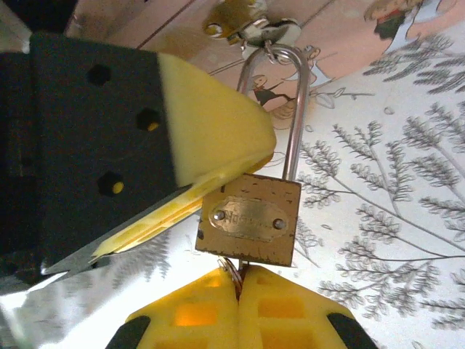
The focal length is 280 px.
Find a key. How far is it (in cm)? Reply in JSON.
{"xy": [234, 268], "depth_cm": 8.7}
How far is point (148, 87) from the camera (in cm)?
6.8
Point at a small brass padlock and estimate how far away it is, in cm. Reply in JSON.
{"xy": [248, 220], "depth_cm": 8.2}
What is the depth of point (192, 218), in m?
0.193
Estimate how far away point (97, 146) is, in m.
0.064
